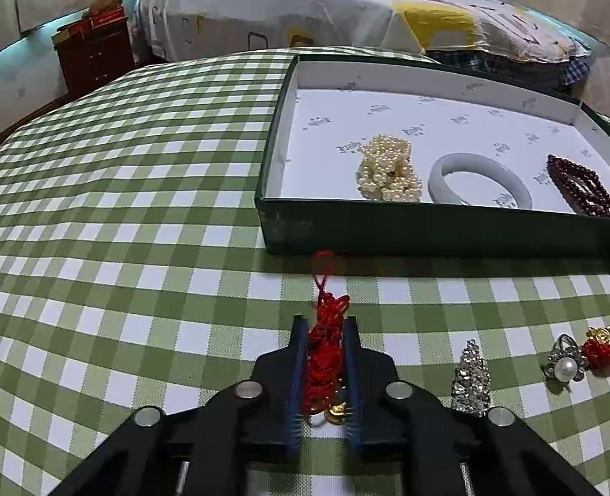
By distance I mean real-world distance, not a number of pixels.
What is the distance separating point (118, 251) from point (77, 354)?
61 mm

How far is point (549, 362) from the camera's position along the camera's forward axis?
0.109 metres

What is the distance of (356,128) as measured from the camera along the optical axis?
231 mm

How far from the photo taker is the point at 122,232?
169mm

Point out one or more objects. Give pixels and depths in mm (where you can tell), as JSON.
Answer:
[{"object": "pearl bracelet", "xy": [388, 169]}, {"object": "green box", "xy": [432, 233], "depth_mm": 137}, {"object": "pearl ring", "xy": [564, 365]}, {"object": "white bangle", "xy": [481, 179]}, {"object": "red knotted cord charm", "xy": [324, 358]}, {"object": "rhinestone hair clip", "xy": [471, 380], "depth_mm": 108}]

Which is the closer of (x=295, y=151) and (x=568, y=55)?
(x=295, y=151)

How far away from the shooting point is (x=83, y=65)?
4.387ft

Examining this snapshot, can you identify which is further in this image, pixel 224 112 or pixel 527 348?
pixel 224 112

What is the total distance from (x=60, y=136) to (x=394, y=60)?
34.9cm

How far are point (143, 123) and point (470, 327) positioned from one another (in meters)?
0.295

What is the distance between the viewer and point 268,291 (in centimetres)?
14.3

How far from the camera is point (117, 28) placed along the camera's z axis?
1326mm

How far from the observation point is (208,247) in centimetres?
16.0

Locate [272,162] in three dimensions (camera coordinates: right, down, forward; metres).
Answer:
(-0.017, -0.044, 0.165)

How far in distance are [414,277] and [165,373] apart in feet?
0.381

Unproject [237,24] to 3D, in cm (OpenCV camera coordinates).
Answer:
(-18.8, -58.6, 70.9)

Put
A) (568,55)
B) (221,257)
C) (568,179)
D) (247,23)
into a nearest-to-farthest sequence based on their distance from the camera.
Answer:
(221,257)
(568,179)
(247,23)
(568,55)

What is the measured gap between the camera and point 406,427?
6.6cm
